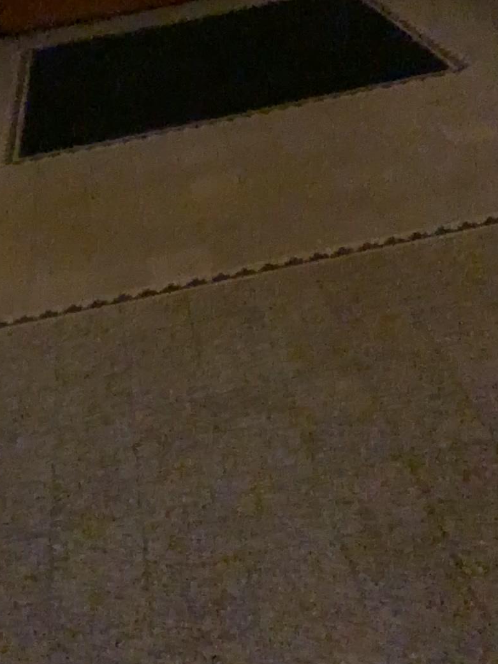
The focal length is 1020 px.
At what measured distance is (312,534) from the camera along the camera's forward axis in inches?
84.4

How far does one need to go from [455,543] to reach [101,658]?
0.72 metres

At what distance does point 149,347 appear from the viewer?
9.47 ft

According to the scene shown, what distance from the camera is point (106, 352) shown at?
2.90 m

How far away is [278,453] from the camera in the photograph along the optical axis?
2395mm

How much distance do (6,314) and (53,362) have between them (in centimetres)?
39

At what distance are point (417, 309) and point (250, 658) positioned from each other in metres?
1.25

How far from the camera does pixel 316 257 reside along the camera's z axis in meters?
3.21

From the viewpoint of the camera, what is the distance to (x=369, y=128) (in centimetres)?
415

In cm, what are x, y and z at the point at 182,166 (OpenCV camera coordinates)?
(-26, -67, 407)

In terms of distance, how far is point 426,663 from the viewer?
1.82m

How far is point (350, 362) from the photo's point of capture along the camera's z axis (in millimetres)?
2671

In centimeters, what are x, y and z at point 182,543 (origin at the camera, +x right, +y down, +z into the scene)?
(-14, 45, 217)

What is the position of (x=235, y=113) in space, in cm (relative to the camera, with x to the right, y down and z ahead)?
(-6, -98, 453)

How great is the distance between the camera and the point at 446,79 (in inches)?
177
